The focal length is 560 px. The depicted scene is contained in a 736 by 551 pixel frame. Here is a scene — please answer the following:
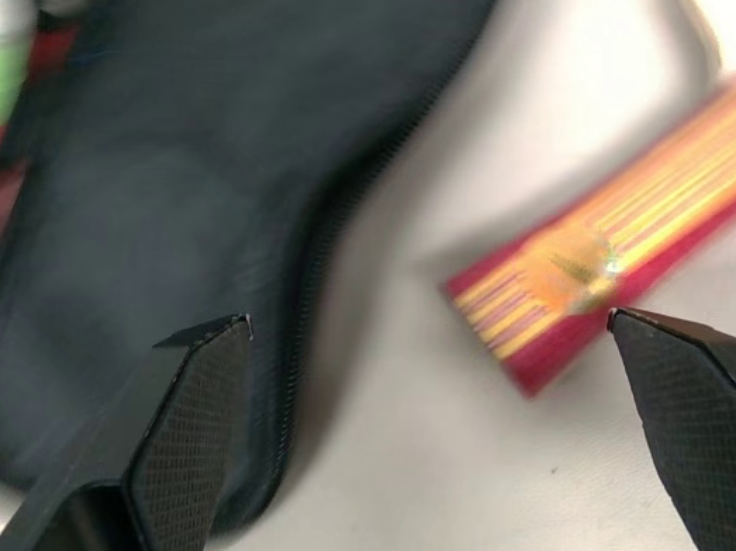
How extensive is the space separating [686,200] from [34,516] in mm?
142

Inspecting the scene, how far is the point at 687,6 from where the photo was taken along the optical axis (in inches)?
6.45

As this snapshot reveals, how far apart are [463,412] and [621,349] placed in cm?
5.2

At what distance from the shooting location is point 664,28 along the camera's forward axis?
0.537ft

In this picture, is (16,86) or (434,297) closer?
(434,297)

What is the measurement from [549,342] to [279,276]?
0.257 ft

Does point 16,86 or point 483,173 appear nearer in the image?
point 483,173

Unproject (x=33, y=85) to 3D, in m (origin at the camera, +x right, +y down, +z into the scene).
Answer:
(-0.137, -0.078, 0.226)

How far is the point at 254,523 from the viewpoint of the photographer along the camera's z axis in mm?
154

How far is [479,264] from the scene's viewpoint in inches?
5.81

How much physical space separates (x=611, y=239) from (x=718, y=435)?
0.228 ft

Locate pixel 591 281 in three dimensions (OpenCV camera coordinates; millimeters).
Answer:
(53, 2, 132)

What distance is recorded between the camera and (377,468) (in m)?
0.150

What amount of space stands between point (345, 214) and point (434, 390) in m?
0.059

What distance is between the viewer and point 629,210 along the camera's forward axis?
137 millimetres

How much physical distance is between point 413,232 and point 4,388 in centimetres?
14.9

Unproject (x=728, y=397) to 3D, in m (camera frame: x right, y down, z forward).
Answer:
(0.047, 0.016, 0.071)

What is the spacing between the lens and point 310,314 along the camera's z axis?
0.542 ft

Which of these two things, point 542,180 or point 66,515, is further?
point 542,180

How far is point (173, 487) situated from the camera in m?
0.069

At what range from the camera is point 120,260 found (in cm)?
18.6

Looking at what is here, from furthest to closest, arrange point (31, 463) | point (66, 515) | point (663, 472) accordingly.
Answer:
point (31, 463), point (663, 472), point (66, 515)

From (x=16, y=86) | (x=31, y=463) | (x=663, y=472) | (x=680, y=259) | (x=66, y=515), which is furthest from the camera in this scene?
(x=16, y=86)
